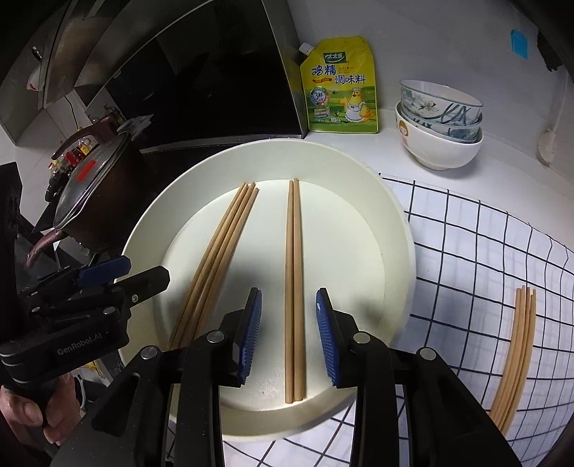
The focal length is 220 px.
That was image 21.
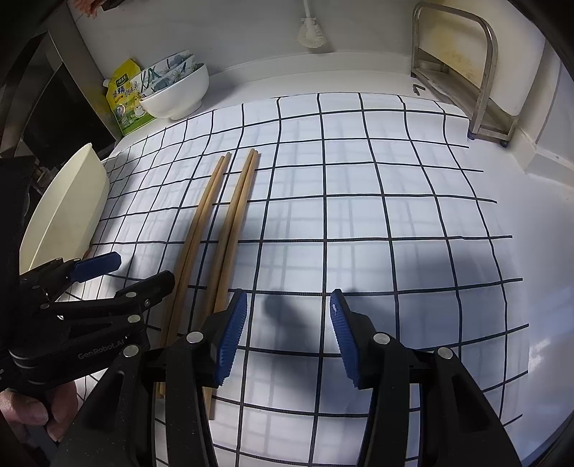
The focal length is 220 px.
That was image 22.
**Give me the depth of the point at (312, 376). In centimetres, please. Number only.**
11.5

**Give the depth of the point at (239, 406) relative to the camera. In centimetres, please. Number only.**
11.1

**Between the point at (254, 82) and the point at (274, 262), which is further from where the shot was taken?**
point at (254, 82)

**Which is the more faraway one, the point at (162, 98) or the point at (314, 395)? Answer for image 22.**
point at (162, 98)

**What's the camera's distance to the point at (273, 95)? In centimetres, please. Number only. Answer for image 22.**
29.0

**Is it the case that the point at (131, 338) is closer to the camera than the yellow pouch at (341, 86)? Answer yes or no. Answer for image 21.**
Yes

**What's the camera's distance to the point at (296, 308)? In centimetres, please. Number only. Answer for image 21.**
18.5

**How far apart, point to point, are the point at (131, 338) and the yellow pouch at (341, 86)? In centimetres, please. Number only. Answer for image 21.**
45.1

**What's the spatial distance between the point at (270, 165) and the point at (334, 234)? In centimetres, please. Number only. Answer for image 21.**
11.9

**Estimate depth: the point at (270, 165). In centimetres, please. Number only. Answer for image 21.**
26.0

